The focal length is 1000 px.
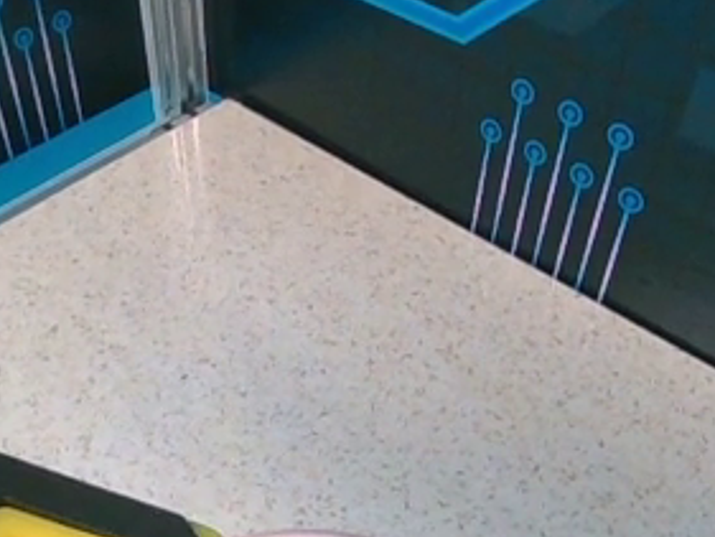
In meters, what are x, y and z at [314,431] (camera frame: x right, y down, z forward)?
(-0.027, 0.101, 0.614)

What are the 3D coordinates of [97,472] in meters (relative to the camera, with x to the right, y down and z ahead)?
(-0.156, 0.123, 0.582)

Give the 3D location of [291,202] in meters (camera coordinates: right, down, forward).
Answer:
(-0.053, -0.050, 0.782)

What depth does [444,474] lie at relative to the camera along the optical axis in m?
0.594

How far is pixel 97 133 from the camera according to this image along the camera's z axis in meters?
0.859

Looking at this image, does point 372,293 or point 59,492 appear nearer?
point 59,492

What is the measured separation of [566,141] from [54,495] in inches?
23.24

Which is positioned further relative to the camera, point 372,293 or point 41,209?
point 41,209

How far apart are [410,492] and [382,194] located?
0.930ft

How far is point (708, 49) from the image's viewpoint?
0.576m

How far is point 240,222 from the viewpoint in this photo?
76.1 cm

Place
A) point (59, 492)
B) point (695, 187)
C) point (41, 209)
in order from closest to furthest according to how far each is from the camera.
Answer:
point (59, 492), point (695, 187), point (41, 209)

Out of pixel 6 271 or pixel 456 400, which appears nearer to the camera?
pixel 456 400

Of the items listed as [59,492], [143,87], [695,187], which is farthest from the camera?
[143,87]

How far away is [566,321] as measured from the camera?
2.284 ft

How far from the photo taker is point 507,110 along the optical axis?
694 mm

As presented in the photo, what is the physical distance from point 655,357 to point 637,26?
0.214m

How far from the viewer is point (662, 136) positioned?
62.2cm

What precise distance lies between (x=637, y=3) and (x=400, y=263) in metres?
0.240

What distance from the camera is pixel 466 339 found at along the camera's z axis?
67.9 centimetres

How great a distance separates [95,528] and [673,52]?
21.29 inches

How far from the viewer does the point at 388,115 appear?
2.542 feet

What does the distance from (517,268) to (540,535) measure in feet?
0.745
